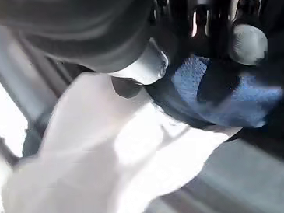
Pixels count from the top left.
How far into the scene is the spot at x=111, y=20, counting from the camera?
6.0 centimetres
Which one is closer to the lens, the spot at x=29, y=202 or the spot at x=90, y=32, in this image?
the spot at x=90, y=32
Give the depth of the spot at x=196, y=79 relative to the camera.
9.9 centimetres
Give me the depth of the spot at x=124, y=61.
7.6 centimetres
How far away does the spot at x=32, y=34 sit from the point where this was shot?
6.1 centimetres
